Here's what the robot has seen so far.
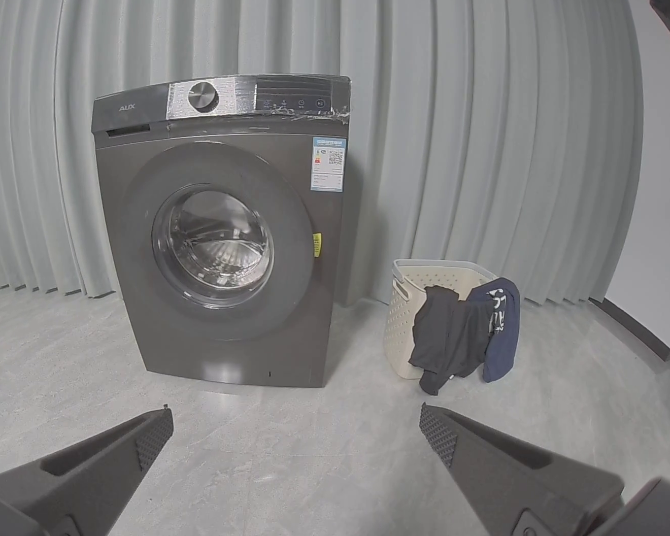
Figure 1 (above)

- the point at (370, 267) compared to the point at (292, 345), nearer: The point at (292, 345).
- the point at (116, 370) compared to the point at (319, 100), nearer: The point at (319, 100).
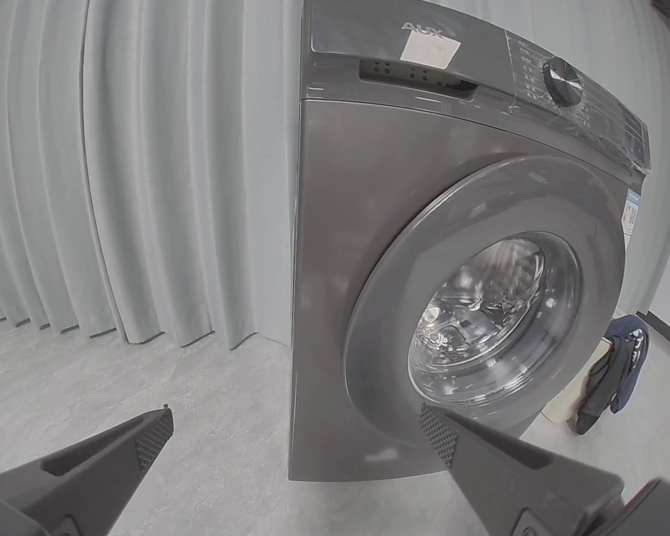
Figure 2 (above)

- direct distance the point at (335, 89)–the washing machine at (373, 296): 203mm.
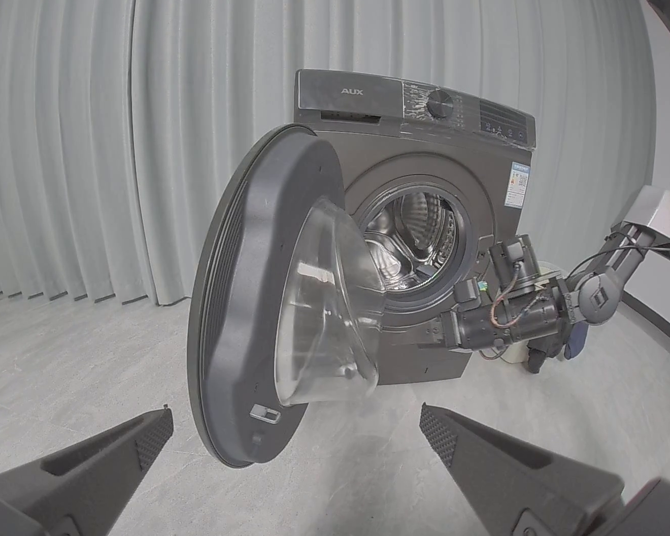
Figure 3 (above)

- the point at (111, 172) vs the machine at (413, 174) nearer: The machine at (413, 174).
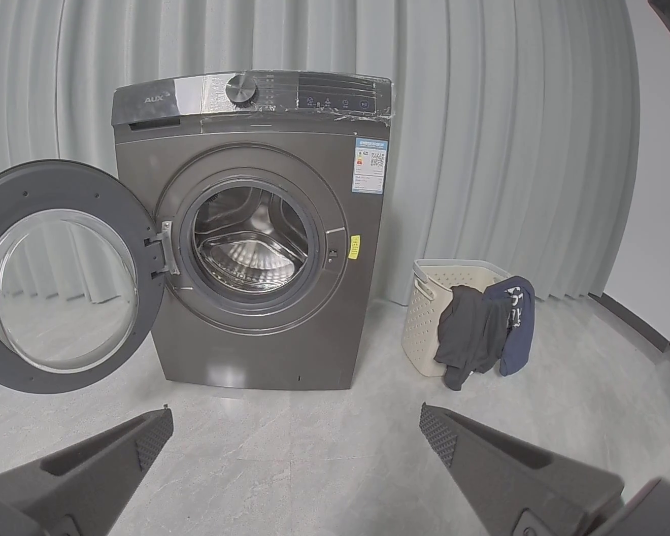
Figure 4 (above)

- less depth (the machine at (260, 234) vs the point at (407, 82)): The machine at (260, 234).
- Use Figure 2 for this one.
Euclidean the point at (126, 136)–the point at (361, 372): 884mm.
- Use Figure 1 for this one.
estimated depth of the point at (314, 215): 566mm.
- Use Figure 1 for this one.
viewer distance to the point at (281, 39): 815mm.
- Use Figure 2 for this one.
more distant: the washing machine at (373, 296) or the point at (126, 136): The point at (126, 136).
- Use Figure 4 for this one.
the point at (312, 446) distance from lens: 601mm.
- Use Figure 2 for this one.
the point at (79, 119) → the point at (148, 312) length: 700mm.
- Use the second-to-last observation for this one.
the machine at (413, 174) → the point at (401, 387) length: 651mm.
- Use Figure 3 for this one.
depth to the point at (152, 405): 608mm.
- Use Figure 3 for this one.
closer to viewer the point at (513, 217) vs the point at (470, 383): The point at (513, 217).
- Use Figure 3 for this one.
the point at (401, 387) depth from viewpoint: 827mm.
